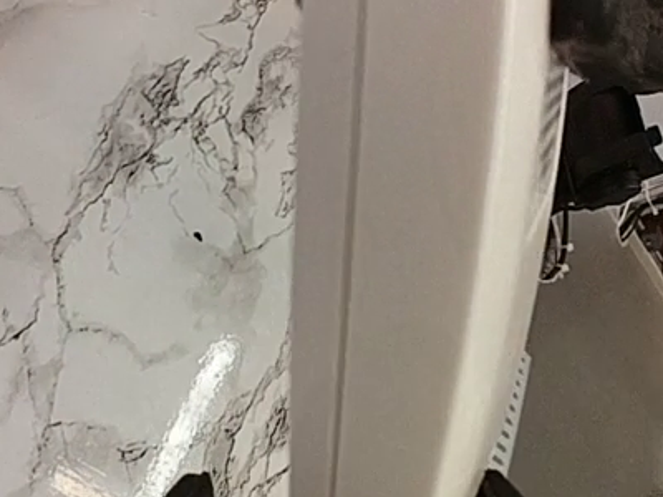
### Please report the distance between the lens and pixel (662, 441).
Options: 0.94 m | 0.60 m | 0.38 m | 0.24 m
0.60 m

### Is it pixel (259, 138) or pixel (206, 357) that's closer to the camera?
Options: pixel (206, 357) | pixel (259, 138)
pixel (206, 357)

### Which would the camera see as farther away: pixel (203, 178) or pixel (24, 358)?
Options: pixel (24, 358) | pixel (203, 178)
pixel (203, 178)

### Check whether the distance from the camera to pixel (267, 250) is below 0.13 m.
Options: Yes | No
No

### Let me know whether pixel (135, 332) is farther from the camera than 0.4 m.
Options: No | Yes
No

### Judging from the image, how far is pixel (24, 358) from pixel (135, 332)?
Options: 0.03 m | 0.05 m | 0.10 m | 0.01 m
0.05 m

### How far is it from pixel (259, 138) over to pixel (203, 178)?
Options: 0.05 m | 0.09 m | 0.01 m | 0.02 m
0.05 m

